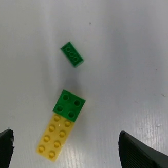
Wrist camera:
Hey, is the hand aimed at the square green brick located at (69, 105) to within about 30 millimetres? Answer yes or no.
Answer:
no
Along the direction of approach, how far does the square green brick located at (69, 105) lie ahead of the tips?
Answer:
roughly 84 millimetres
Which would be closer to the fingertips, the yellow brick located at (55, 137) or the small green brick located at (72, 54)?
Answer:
the yellow brick
